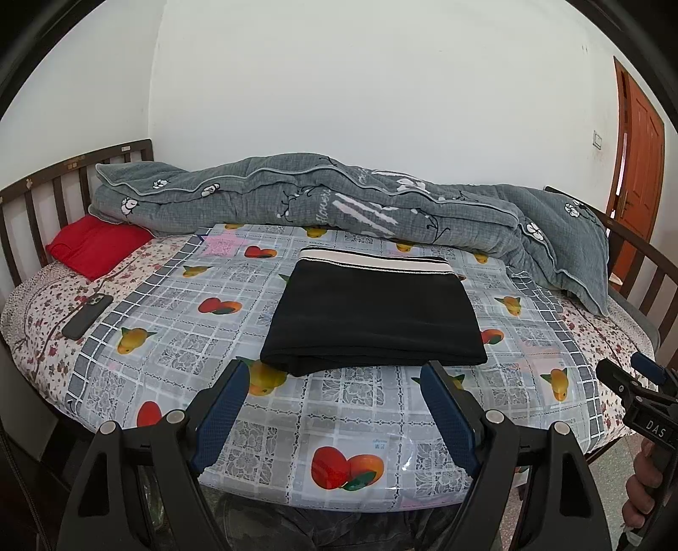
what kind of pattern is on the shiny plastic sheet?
it has colourful fruits printed over a grey and white checked, lacy-looking pattern.
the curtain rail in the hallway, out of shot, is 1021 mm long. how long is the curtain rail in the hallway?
1021 mm
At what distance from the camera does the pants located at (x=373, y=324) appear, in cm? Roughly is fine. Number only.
37
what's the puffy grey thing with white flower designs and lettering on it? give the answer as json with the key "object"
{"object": "quilt"}
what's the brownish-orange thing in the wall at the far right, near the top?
a door
